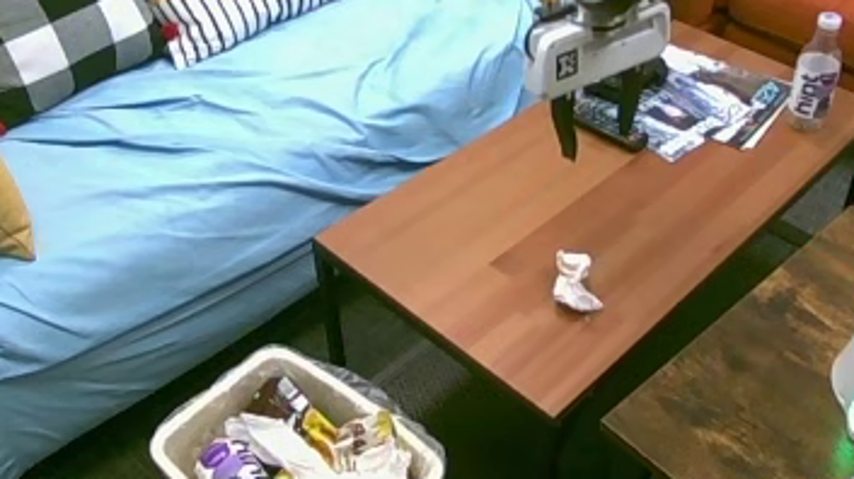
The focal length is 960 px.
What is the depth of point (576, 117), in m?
1.110
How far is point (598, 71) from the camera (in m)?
1.093
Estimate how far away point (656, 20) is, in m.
1.122
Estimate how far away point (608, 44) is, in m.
1.087
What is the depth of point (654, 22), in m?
1.122
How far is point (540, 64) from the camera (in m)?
1.038
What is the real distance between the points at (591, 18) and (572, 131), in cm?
14.3
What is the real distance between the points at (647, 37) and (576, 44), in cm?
10.8
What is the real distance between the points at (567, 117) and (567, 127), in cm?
1.6
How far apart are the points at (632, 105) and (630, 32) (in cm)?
10.0
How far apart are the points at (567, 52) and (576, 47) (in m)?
0.014
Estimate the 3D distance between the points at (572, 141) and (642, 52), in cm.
13.4
